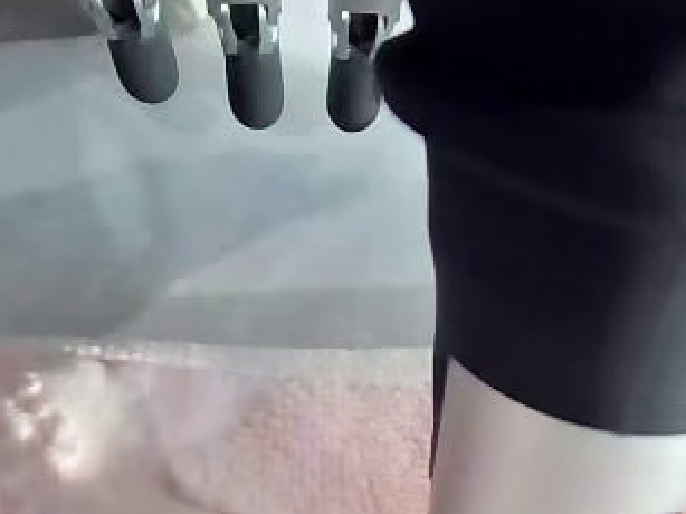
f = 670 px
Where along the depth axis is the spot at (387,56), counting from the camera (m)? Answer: about 0.066 m
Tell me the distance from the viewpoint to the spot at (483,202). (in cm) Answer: about 5.9 cm
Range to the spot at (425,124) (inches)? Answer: about 2.5 in
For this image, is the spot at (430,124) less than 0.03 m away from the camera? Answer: no
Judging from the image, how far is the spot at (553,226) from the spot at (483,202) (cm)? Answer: about 0.7 cm
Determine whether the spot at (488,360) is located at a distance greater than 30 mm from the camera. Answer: yes
